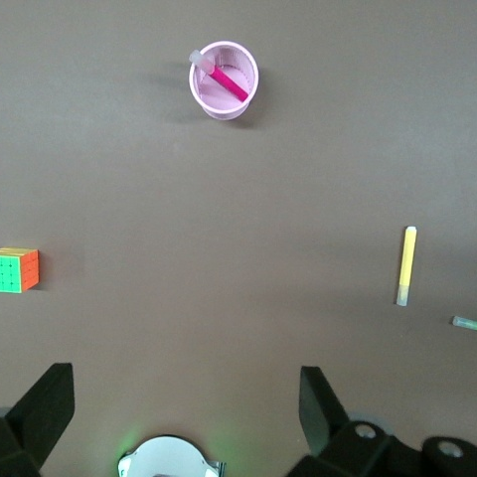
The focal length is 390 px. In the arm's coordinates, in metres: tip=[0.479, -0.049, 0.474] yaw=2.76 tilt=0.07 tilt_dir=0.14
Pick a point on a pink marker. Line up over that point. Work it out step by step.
Pink marker: at (196, 59)
Where the gripper would land: (223, 244)
Gap right in the image ~ -0.027 m
Gap up in the image ~ 0.253 m
Image right, in the arm's axes = (cos(yaw), sin(yaw)) = (cos(2.76), sin(2.76)) = (-0.928, 0.372)
Image up, in the arm's axes = (-sin(yaw), cos(yaw)) = (-0.372, -0.928)
Move = gap right * image right + gap up * image up = -0.027 * (-0.928, 0.372) + 0.253 * (-0.372, -0.928) = (-0.069, -0.245) m
Target = tip + move = (0.479, -0.049) + (-0.069, -0.245) = (0.410, -0.294) m
Length of the move = sqrt((-0.069)**2 + (-0.245)**2) = 0.255 m
Lined up before moving (within 0.02 m)? 0.255 >= 0.02, so no
